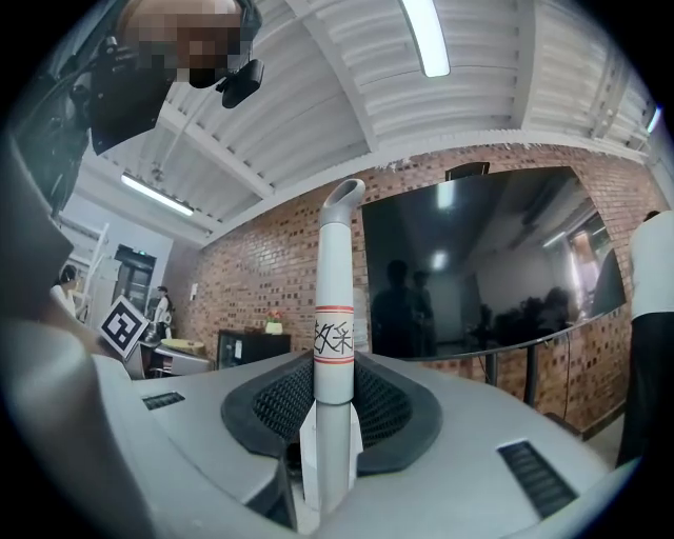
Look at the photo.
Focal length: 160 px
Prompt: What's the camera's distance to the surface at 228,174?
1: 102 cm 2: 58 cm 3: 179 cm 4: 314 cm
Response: 3

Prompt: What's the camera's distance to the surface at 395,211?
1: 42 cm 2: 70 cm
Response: 2

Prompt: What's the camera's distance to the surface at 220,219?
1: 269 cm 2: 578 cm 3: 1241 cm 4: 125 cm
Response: 1

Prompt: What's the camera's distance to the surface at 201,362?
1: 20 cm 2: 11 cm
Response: 1

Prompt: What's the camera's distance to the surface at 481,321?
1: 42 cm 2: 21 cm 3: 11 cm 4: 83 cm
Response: 1

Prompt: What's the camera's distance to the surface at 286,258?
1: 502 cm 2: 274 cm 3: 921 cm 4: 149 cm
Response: 4

